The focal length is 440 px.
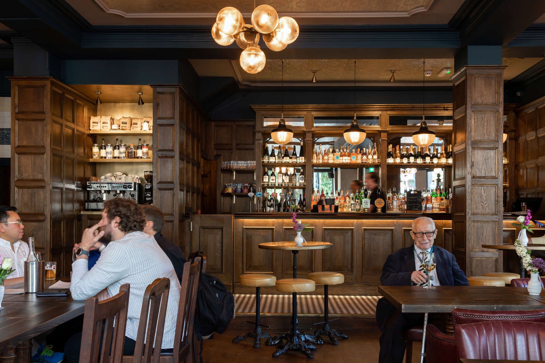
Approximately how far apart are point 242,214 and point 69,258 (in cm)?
244

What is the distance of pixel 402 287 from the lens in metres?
2.74

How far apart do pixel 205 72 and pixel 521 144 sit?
579cm

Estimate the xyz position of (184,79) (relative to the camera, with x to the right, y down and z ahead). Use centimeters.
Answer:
(-128, -149, 646)

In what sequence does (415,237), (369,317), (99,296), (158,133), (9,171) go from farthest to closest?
(9,171) → (158,133) → (369,317) → (415,237) → (99,296)

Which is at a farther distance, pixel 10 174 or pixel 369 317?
pixel 10 174

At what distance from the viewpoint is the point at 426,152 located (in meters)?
8.47

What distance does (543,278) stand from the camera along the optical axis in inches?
119

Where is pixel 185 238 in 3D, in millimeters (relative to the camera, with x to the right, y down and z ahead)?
(-1273, 831, 6508)

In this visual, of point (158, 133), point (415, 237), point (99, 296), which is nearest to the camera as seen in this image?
point (99, 296)

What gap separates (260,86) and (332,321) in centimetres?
488

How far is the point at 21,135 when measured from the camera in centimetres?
564

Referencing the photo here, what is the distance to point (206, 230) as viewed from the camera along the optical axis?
6.79 meters

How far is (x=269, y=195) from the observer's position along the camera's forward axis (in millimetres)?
8398

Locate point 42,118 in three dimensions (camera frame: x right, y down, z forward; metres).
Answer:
(-2.91, -0.79, 5.60)

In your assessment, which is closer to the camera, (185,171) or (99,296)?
(99,296)

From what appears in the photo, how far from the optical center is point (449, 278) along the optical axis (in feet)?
10.3

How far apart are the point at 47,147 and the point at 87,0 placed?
1.91 meters

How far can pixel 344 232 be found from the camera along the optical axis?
21.4 feet

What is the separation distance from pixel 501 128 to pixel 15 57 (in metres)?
6.14

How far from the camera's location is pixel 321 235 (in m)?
6.52

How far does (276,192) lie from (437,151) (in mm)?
3198

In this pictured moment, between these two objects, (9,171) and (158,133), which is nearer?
(158,133)
